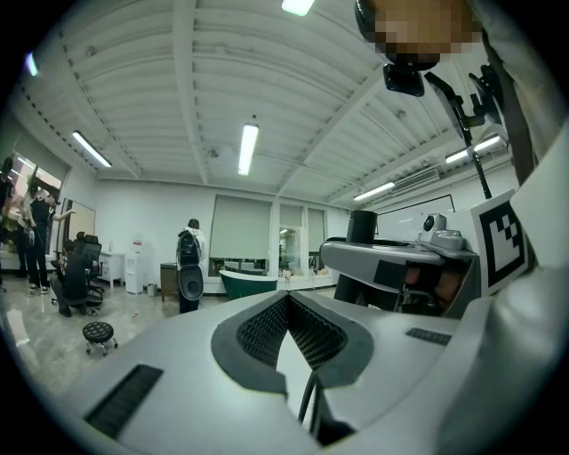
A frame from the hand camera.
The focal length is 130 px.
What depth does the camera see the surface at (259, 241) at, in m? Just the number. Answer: 3.63
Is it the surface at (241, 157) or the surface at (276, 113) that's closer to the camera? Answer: surface at (276, 113)
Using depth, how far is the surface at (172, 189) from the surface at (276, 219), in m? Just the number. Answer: 2.94
